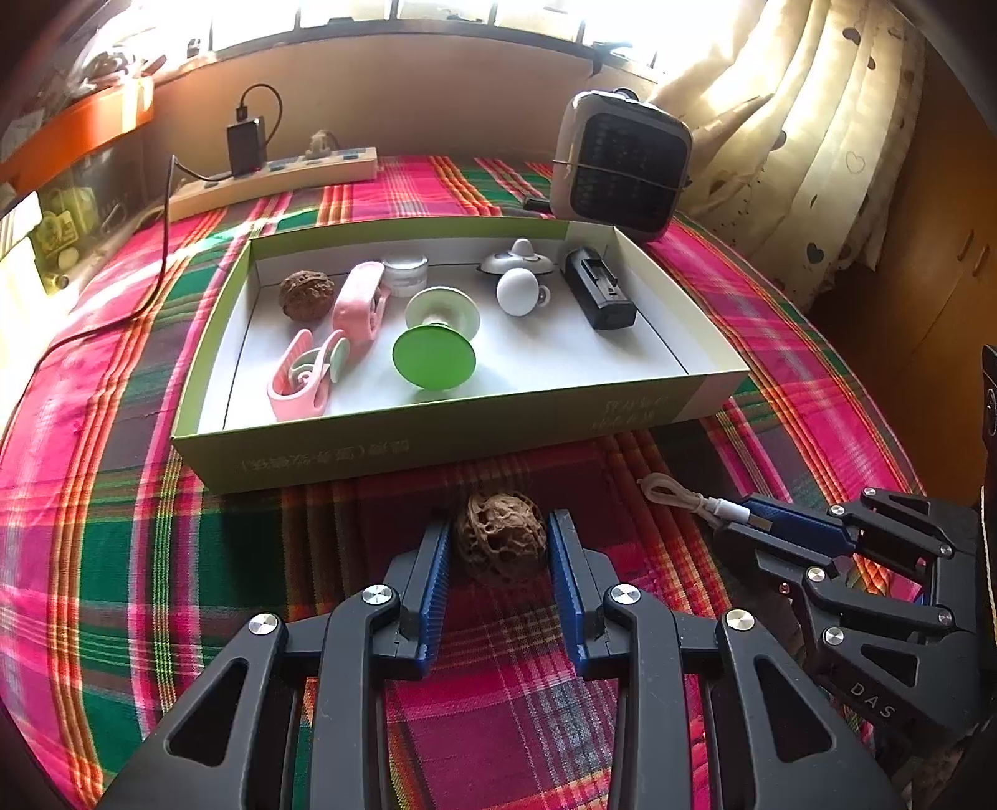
Question: Tell me if the wrinkled brown walnut at (500,529) would slide into a 5 centimetres opening without touching the sides.
Answer: Yes

Question: how far away is the green-sided box from the camera in this shot
Roughly is fine. Spell it out.
Answer: Fourteen centimetres

